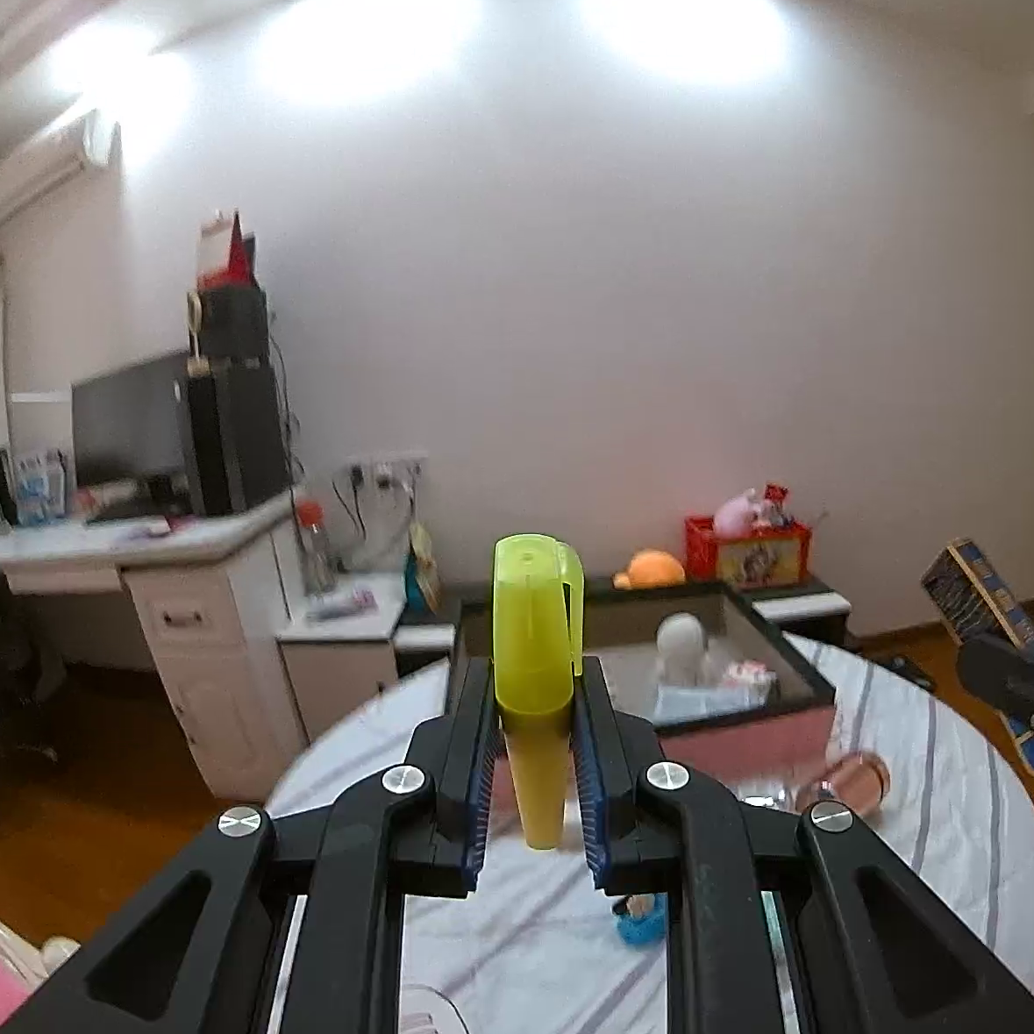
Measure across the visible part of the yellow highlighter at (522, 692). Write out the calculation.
Physical span ≈ 1.6 cm
Edge pixels: (494, 692), (574, 692)
Span in pixels = 574 - 494 = 80 px
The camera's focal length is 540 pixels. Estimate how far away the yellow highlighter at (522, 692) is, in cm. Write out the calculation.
Depth = focal length * physical span / span in pixels = 540 * 1.6 / 80 = 10.8 cm
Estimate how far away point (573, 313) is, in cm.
138.8
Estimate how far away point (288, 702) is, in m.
1.220
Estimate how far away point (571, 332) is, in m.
1.402
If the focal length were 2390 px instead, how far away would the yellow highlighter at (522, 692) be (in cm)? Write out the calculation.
Depth = focal length * physical span / span in pixels = 2390 * 1.6 / 80 = 47.8 cm
